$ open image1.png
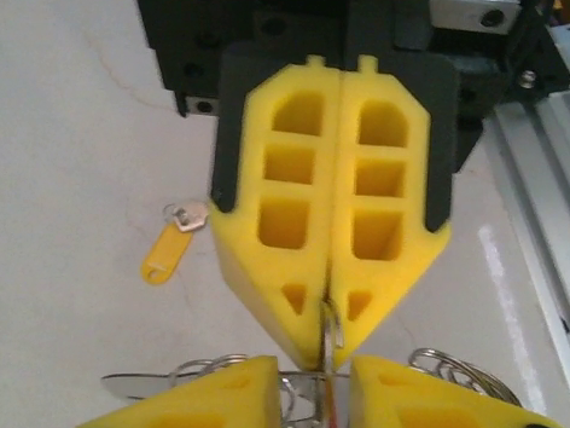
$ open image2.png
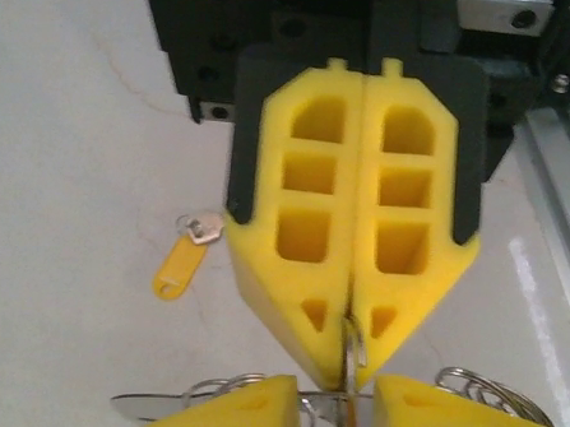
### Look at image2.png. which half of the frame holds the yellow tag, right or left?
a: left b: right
a

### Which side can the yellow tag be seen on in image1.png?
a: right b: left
b

